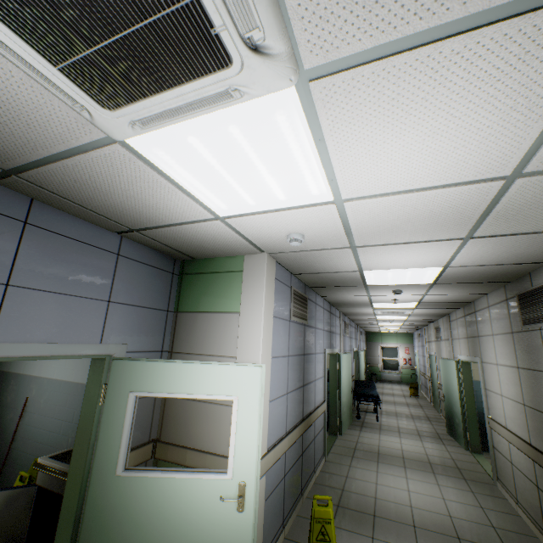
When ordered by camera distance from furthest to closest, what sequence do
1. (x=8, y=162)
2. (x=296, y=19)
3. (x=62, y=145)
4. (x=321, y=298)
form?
(x=321, y=298) → (x=8, y=162) → (x=62, y=145) → (x=296, y=19)

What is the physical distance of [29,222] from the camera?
211 cm

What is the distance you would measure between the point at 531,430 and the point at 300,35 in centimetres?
517

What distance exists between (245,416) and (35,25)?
9.04 ft

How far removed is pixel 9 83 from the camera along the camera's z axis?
3.75ft

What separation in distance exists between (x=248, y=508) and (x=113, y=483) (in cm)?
119

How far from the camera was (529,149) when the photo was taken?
138cm

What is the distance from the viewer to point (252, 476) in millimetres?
2414

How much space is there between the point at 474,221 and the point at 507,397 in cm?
380

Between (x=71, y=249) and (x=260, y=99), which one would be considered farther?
(x=71, y=249)

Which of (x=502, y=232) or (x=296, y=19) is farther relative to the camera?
(x=502, y=232)

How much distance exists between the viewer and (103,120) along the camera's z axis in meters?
1.24

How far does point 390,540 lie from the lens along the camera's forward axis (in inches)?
131

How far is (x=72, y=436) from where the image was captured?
11.7 ft

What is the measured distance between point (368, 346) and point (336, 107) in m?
19.9

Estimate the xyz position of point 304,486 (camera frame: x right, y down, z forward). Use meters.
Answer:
(0.50, 3.32, 4.19)

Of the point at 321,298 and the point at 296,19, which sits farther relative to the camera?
the point at 321,298

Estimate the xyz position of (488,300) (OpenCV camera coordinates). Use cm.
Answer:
(385, 52, 483)

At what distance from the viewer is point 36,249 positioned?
215cm

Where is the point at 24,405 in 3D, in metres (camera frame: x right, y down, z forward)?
(-3.66, 1.98, 4.02)

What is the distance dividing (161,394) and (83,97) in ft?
7.71

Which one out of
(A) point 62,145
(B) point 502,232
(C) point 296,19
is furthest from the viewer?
(B) point 502,232

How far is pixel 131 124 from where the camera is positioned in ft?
4.12
